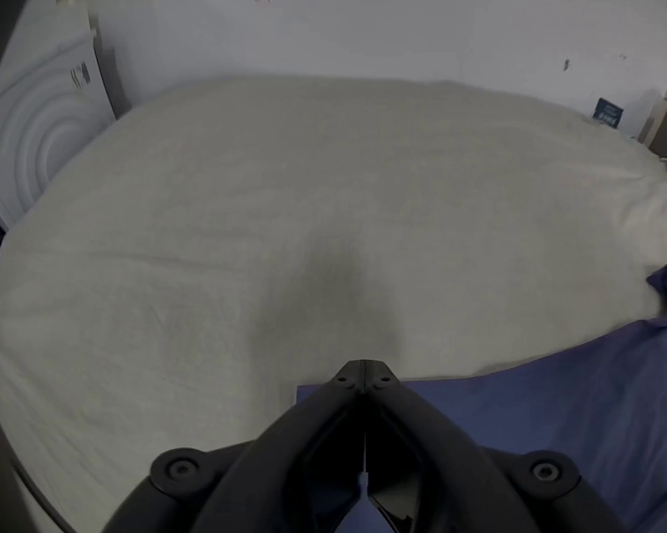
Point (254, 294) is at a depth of 20.6 centimetres.
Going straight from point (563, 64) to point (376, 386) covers 106.9 centimetres.
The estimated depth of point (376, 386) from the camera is 8.6 centimetres.
